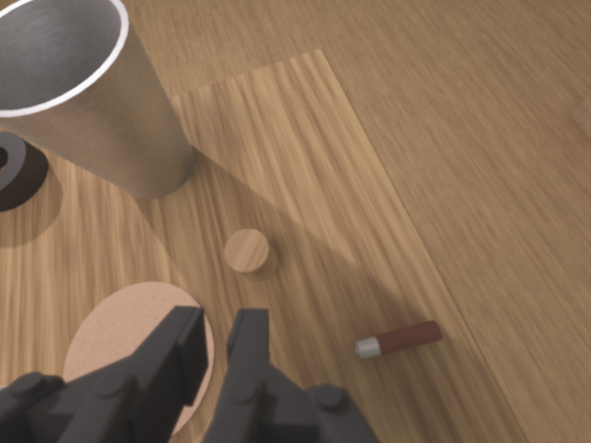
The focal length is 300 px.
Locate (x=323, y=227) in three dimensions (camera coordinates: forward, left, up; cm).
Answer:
(19.4, -1.8, -0.4)

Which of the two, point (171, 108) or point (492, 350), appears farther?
point (492, 350)

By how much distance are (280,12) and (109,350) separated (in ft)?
5.723

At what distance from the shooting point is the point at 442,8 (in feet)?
4.614

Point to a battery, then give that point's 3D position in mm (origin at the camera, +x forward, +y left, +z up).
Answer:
[398, 340], at (155, -53, -61)

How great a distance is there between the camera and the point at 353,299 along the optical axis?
175 millimetres

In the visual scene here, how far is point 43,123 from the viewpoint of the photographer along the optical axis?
0.125 meters

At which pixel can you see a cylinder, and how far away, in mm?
[251,255], 161 mm

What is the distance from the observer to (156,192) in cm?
20.6

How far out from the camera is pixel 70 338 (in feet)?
0.603

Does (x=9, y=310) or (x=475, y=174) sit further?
(x=475, y=174)

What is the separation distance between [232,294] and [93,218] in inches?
4.67

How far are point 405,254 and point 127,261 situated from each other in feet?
0.583

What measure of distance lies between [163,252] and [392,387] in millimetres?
158

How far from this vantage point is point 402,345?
0.509ft

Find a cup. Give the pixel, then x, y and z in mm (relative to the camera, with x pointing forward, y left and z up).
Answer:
(104,109), at (133, 84, 49)

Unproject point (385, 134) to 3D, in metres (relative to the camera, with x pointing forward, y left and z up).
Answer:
(1.185, -0.355, 0.344)

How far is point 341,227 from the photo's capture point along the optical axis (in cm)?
19.2

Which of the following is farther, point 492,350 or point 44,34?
point 492,350

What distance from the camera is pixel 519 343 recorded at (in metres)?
0.875
